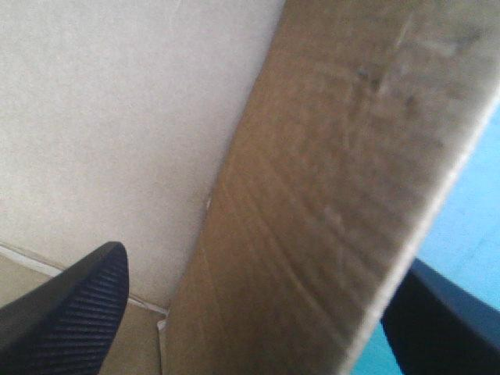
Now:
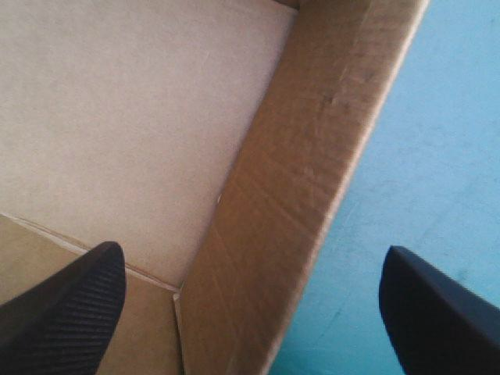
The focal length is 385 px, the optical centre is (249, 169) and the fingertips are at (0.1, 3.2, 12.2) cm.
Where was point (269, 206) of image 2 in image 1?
[269, 250]
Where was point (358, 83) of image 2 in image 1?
[438, 54]
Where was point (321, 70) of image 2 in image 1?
[356, 24]
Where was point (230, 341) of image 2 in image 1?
out of view
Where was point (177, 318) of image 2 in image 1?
[162, 357]
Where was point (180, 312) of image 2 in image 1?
[165, 349]
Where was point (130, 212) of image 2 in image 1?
[96, 219]
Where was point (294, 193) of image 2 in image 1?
[307, 245]
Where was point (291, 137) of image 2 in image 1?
[302, 142]
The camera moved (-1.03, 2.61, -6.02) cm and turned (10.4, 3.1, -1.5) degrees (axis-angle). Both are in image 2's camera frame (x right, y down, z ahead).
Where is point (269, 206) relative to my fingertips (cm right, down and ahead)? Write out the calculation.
Match in image 1: (269, 250)
Lens distortion: small
Without the rotation = (269, 250) rotated by (-10.4, -3.1, 1.5) degrees = (245, 327)
Shift in y = 327 − 206 = 121 px
Pixels from centre = 327 − 169 = 158 px
Depth = (focal length × move down − pixels from centre × move ahead) ÷ shift = (385 × 2.61 − 158 × (-6.02)) ÷ 121 = (1004.85 − (-951.16)) ÷ 121 = 1956.01 ÷ 121 = 16.2 cm
Right of the camera = (x − centre x) × depth ÷ focal length = (269 − 249) × 16.2 ÷ 385 = 0.8 cm
Down from the camera = (y − centre y) × depth ÷ focal length = (206 − 169) × 16.2 ÷ 385 = 1.6 cm
Offset = (right, down, depth) − fingertips = (0.8, 1.6, 16.2) − (0.1, 3.2, 12.2) = (0.7, -1.6, 4.0) cm
Is that point where the fingertips would close? no
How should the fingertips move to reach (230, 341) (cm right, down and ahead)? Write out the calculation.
Match in image 1: out of view, so can't triangulate
Depth by eye ≈ 13.9 cm
Right of the camera = (x − centre x) × depth ÷ focal length = (230 − 249) × 13.9 ÷ 385 = -0.7 cm
Down from the camera = (y − centre y) × depth ÷ focal length = (341 − 169) × 13.9 ÷ 385 = 6.2 cm
Offset = (right, down, depth) − fingertips = (-0.7, 6.2, 13.9) − (0.1, 3.2, 12.2) = (-0.8, 3.0, 1.7) cm
Is that point where the fingertips would close? no
